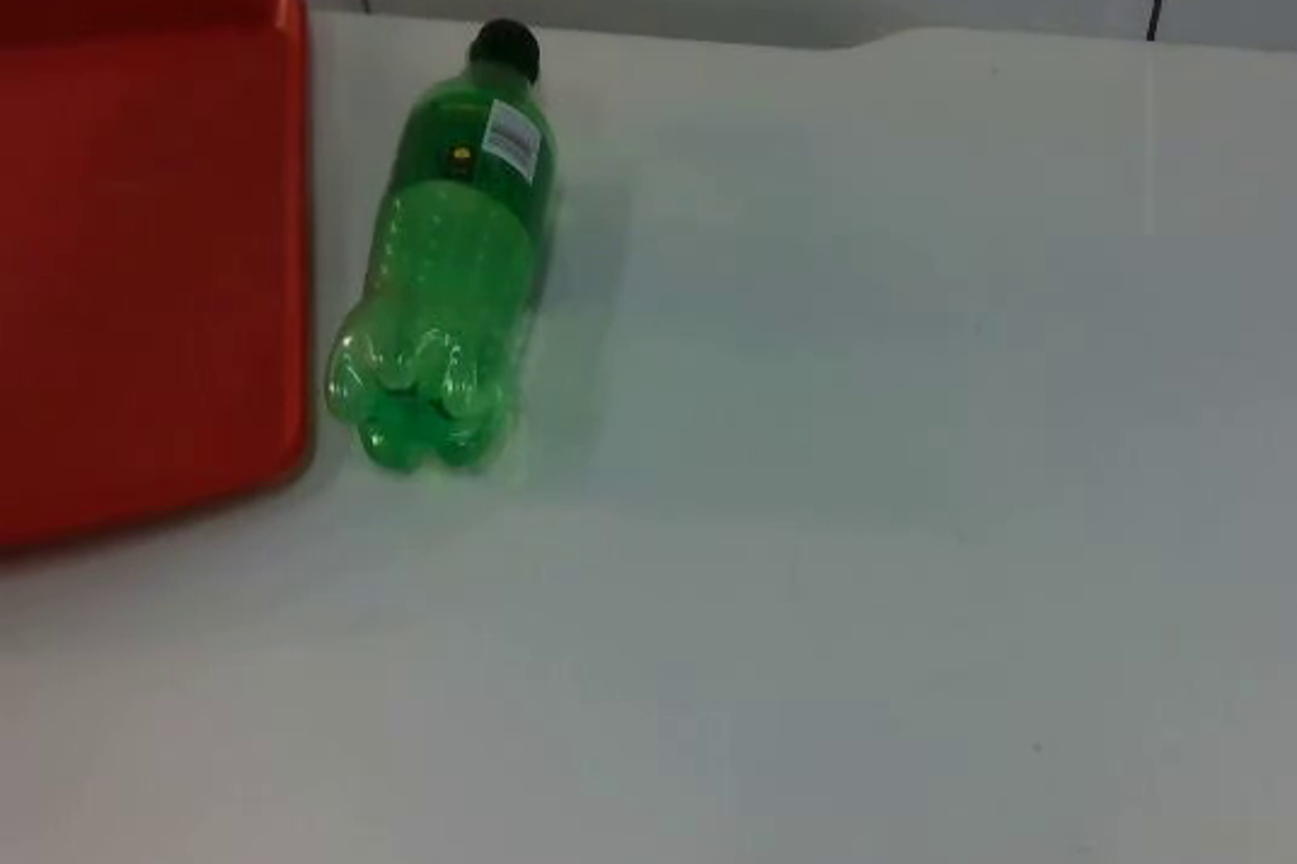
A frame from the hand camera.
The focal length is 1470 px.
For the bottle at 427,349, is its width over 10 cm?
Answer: no
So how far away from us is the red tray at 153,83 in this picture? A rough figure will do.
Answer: 68 cm
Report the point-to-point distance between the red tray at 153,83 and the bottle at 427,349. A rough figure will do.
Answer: 30 cm
